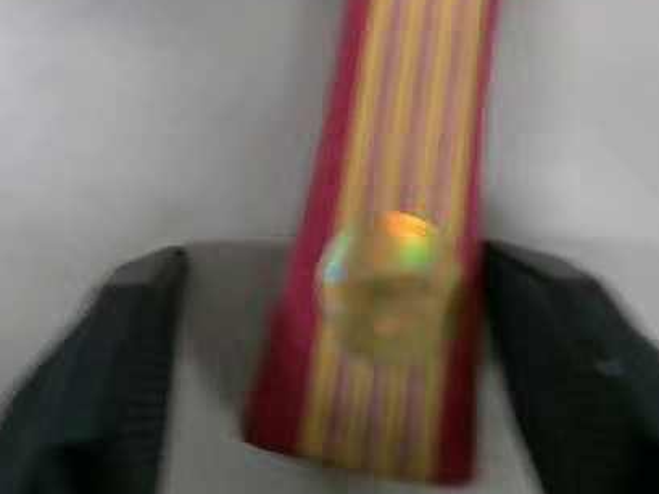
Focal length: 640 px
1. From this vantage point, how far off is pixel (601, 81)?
11.8cm
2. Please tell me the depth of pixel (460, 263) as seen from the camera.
9.3cm
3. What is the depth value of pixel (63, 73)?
11.3cm
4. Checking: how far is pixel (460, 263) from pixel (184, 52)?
6.3cm
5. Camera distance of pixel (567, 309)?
7.9cm
